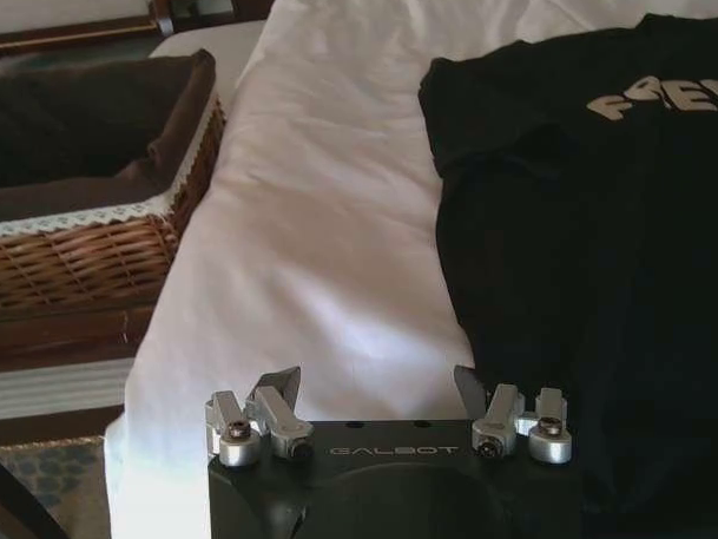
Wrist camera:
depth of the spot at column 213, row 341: 25.8 centimetres
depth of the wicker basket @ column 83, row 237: 40.5 centimetres
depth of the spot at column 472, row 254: 31.6 centimetres
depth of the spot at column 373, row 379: 24.8 centimetres
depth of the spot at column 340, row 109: 47.7 centimetres
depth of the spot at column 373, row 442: 13.6 centimetres
